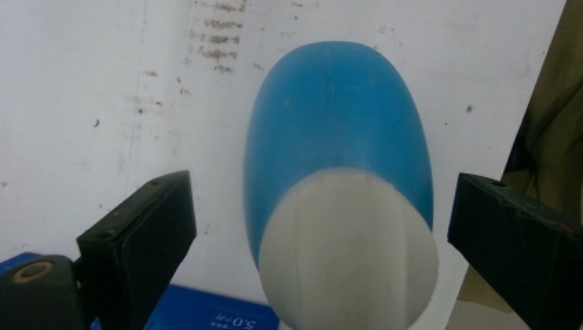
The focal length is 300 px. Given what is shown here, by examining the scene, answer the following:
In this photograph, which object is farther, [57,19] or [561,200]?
[561,200]

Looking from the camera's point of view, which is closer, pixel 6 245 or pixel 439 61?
pixel 439 61

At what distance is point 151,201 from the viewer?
3.01 inches

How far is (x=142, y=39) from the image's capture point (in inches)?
9.19

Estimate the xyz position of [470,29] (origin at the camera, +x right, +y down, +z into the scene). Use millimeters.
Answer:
(130, -99, 215)

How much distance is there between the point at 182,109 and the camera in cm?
24.1

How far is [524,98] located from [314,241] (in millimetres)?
249

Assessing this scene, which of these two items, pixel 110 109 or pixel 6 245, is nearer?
pixel 110 109

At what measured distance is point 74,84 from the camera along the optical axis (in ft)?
0.802

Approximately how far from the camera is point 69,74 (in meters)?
0.243

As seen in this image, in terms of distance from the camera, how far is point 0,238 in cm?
27.7

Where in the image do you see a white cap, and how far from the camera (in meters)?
[351,259], 0.047 meters

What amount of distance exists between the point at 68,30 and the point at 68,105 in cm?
5.9

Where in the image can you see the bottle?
(337, 117)

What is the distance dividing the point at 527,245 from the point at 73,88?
305mm

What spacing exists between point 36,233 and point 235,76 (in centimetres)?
23.6

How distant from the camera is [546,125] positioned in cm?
35.2

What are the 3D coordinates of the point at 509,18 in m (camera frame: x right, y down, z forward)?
(0.156, -0.105, 0.212)

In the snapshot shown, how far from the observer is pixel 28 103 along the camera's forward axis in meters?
0.251
